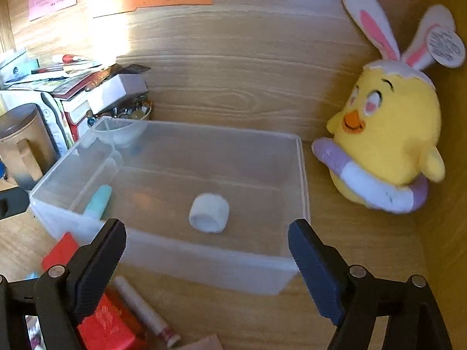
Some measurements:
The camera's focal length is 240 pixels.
Prompt: To widen the gap between the toy chick and the white bandage roll, which way in the picture should the toy chick be slid, right or left?
a) left b) right
Response: b)

Prompt: With the least rotation, the arm should get the toy chick off the edge of the image. Should the camera yaw right or left?
a) left b) right
Response: a)

Prompt: Should the operator aim the camera further left or right to frame the box @ (155,164) in the middle?
a) right b) left
Response: b)

Prompt: If the camera were level and pointing due north, would the box @ (155,164) be toward the west or east?
a) west b) east
Response: a)

